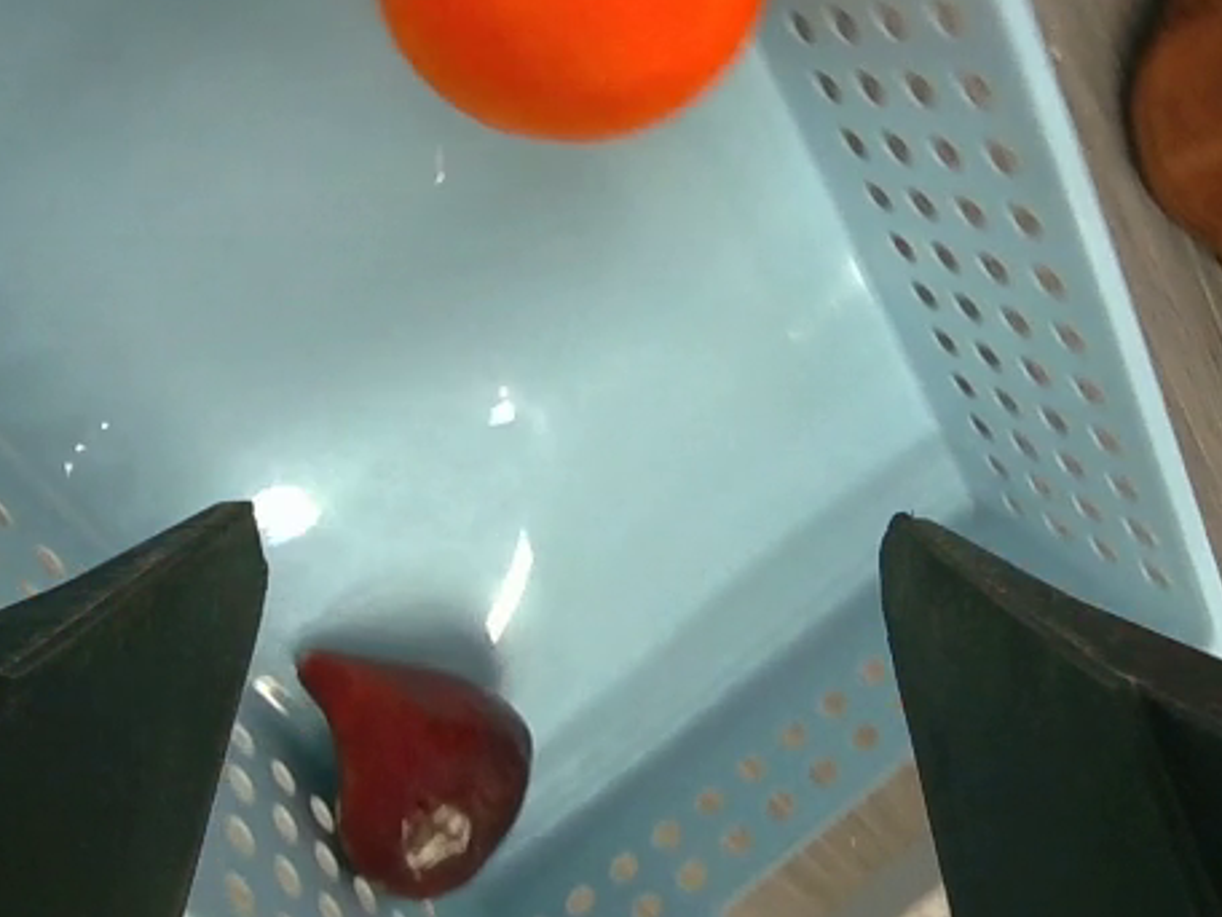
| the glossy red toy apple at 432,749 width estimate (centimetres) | 4 |
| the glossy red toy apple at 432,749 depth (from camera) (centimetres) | 24 |
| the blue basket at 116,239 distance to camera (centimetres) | 21 |
